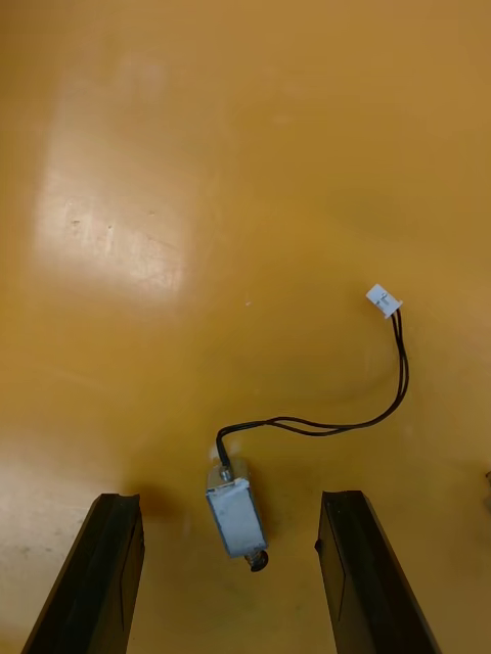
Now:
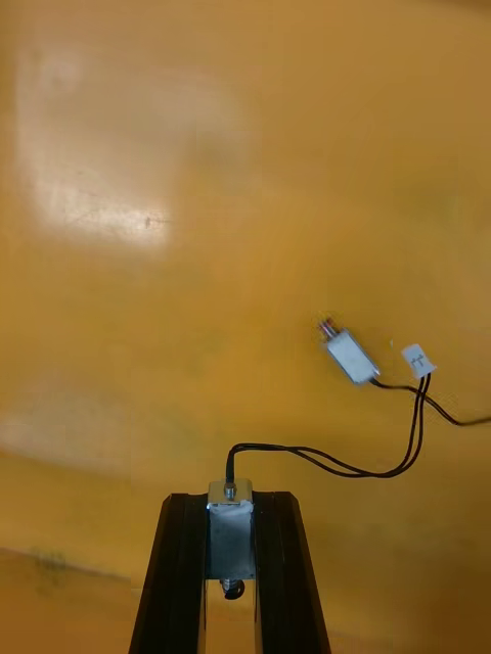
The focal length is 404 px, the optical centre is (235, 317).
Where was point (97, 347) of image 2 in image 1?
[142, 476]
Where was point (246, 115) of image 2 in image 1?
[412, 161]
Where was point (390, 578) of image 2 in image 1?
out of view
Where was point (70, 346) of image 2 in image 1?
[99, 470]
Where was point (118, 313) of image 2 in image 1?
[182, 427]
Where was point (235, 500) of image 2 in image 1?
moved
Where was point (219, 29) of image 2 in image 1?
[389, 37]
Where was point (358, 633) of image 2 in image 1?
out of view
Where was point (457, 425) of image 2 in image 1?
out of view
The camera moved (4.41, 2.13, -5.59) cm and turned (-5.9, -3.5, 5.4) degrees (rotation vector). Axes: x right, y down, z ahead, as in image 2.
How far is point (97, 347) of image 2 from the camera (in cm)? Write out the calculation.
In image 1: (142, 476)
Lens distortion: small
With the camera's turn undone = (142, 476) rotated by (5.9, 3.5, -5.4) degrees = (183, 435)
Disparity in y = 435 - 347 = 88 px
Pixels from centre = 435 - 317 = 118 px
Depth = (focal length * move down - pixels from centre * move ahead) / disparity = (404 * 2.13 - 118 * (-5.59)) / 88 = (860.52 - (-659.62)) / 88 = 1520.14 / 88 = 17.3 cm
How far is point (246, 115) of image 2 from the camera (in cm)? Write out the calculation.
In image 1: (412, 161)
Lens distortion: small
With the camera's turn undone = (412, 161) rotated by (5.9, 3.5, -5.4) degrees = (433, 87)
Disparity in x = 433 - 246 = 187 px
Pixels from centre = 433 - 235 = 198 px
Depth = (focal length * move right - pixels from centre * move ahead) / disparity = (404 * 4.41 - 198 * (-5.59)) / 187 = (1781.64 - (-1106.82)) / 187 = 2888.46 / 187 = 15.4 cm
